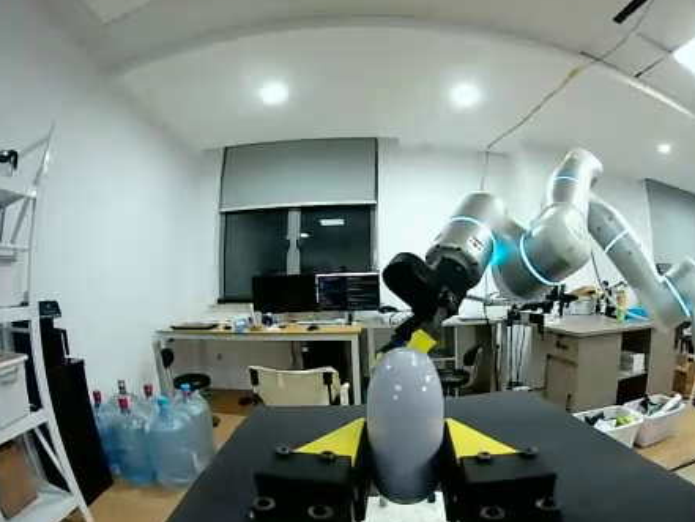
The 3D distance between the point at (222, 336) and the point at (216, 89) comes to 181 cm.
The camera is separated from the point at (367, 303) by 282 cm.
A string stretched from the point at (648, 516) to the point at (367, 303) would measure 266 cm.
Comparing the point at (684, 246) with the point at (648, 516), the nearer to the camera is the point at (648, 516).
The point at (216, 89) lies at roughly 209 cm from the camera.
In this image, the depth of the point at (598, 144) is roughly 251 cm.
